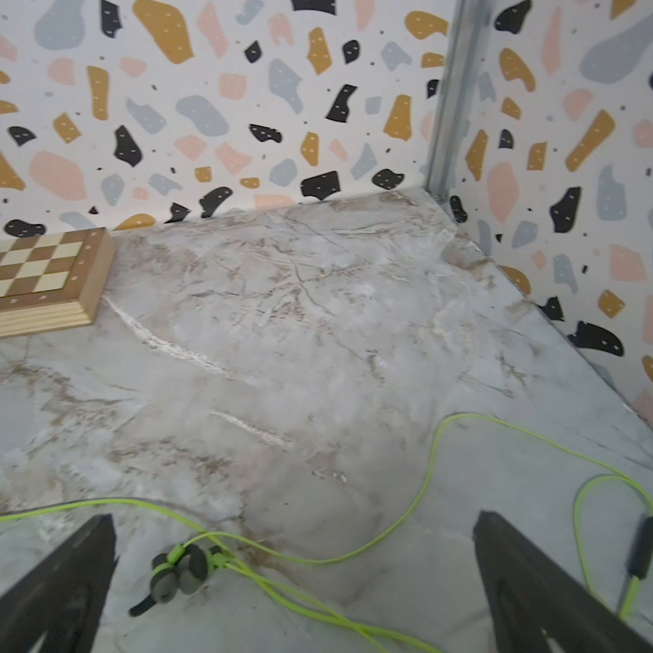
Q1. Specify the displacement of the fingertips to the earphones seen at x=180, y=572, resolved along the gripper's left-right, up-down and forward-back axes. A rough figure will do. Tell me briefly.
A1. Approximately 2 inches left, 4 inches down and 2 inches forward.

